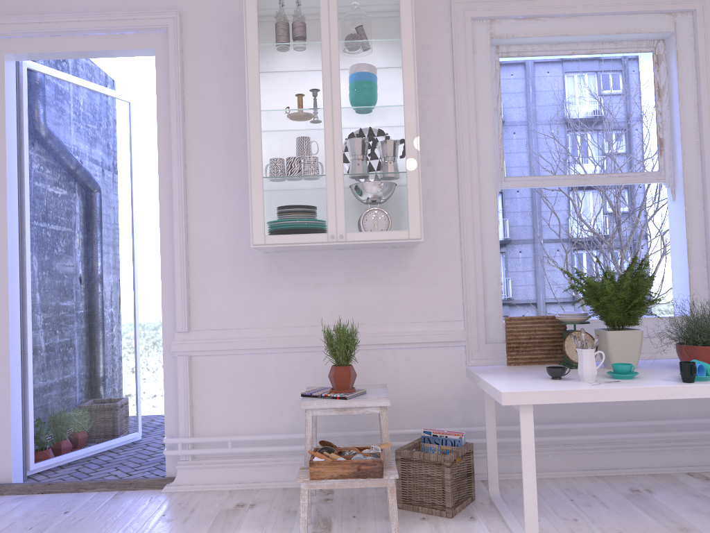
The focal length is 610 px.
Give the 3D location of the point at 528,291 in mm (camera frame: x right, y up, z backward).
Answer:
(1877, -266, -6645)

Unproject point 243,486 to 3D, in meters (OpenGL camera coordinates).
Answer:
(-0.58, -1.14, -3.20)

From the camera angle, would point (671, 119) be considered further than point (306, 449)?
Yes

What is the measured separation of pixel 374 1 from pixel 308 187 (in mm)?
948

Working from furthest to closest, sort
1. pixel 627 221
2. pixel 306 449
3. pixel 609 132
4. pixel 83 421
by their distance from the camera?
pixel 627 221 → pixel 83 421 → pixel 609 132 → pixel 306 449

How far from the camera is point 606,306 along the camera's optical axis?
2725 millimetres

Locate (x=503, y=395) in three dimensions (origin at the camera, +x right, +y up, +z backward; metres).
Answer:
(0.55, -0.48, -2.28)

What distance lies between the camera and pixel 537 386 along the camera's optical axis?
7.80ft

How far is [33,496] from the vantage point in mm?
3209

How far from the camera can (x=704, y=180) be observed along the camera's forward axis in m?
3.34

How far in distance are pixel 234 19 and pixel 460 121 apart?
1.35 m

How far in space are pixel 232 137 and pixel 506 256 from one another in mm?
4087

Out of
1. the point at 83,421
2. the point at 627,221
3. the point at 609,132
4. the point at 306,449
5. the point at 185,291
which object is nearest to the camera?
the point at 306,449

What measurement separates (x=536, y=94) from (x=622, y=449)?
2001 mm

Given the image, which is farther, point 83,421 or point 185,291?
point 83,421

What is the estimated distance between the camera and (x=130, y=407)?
4.23 meters

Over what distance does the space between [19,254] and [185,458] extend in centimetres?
151

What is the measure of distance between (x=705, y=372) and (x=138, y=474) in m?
2.96

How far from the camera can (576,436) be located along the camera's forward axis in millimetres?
3215

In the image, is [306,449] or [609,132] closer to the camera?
[306,449]

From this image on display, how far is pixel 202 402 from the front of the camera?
3.29 m

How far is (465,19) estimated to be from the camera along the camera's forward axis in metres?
3.36

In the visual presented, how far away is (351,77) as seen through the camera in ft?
9.67
